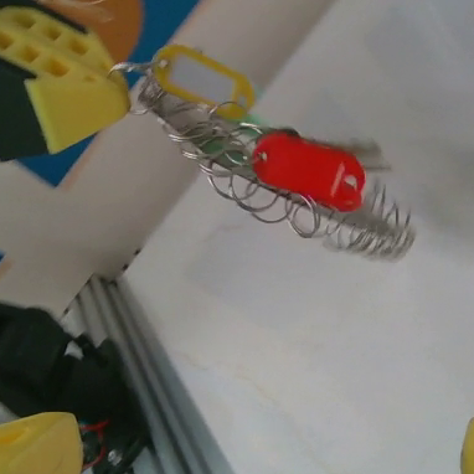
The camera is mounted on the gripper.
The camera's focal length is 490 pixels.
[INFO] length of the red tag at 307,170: 5cm
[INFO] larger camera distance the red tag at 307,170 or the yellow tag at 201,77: the yellow tag
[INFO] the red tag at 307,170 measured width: 2cm
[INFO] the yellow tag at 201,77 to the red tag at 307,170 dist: 64cm
